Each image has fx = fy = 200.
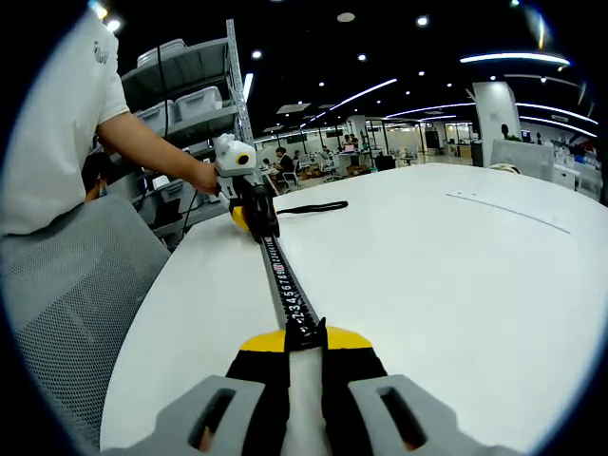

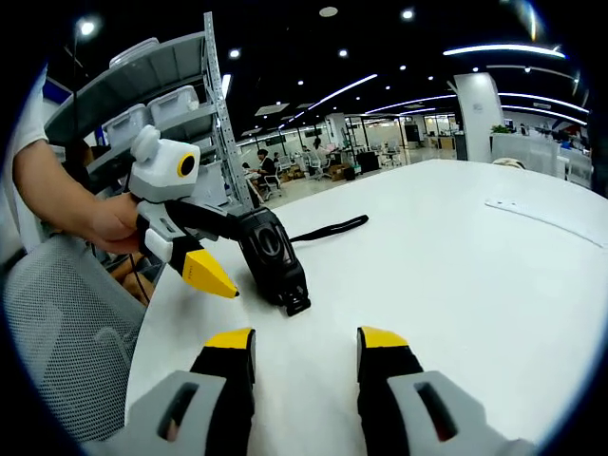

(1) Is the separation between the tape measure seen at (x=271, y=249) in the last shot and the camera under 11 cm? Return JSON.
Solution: {"answer": false}
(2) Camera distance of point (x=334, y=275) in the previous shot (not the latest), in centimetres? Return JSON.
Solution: {"answer_cm": 19.2}
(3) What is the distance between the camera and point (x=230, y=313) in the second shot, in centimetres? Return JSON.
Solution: {"answer_cm": 19.2}
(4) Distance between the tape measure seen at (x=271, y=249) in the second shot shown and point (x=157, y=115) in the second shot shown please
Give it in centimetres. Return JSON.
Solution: {"answer_cm": 120.1}
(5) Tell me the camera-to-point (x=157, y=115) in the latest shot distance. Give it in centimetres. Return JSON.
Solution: {"answer_cm": 74.0}
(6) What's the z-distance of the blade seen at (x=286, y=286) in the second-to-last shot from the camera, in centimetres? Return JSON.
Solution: {"answer_cm": 17.2}
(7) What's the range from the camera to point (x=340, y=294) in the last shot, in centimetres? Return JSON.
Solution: {"answer_cm": 18.3}
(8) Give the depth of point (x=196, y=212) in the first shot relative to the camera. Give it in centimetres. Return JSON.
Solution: {"answer_cm": 107.4}
